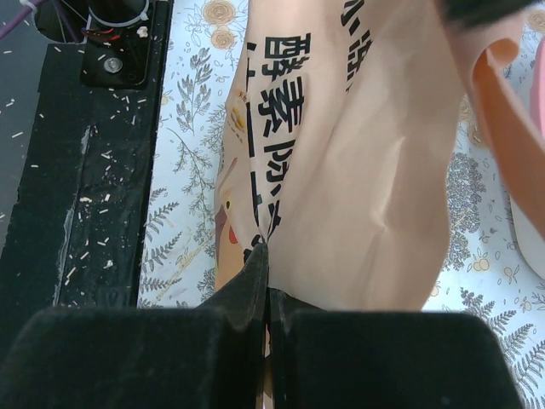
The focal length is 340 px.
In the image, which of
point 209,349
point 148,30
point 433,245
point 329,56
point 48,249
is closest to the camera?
point 209,349

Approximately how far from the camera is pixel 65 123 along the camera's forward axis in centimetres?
34.1

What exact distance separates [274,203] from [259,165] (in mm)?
22

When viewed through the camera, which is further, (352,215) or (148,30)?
(148,30)

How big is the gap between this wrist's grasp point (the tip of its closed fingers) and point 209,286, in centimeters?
16.9

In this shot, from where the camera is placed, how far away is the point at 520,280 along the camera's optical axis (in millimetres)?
318

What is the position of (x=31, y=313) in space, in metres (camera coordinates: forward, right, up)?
(0.284, -0.208, -0.091)

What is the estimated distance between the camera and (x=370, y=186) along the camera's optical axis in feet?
0.283

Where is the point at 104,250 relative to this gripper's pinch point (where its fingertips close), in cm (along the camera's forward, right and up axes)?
(15.8, -15.4, -1.9)

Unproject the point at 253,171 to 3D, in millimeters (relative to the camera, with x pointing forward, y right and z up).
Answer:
(152, -9, 17)

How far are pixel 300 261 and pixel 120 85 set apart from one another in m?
0.346

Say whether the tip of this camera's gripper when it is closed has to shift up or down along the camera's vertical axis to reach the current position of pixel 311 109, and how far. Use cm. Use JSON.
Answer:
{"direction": "up", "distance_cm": 5.8}

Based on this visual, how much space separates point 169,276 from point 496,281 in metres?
0.308

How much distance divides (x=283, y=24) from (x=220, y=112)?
210 millimetres

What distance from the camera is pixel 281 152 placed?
0.145 metres

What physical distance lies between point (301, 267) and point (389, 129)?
44mm

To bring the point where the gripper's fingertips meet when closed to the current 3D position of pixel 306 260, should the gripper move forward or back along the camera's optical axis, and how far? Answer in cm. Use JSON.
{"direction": "back", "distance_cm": 5.5}

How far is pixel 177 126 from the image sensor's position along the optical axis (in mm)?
347

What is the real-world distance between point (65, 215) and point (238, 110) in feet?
0.764

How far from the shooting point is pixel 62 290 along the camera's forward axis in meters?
0.294

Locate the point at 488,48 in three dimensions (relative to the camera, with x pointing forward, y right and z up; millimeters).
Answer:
(67, 44, 33)

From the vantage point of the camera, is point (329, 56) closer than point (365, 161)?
No

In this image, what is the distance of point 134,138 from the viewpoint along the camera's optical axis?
0.344m

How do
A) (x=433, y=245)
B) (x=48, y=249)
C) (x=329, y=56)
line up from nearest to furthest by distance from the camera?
(x=433, y=245) → (x=329, y=56) → (x=48, y=249)

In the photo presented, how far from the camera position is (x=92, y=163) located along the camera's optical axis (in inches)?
13.05

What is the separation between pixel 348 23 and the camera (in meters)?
0.128

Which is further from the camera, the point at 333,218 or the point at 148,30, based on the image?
the point at 148,30
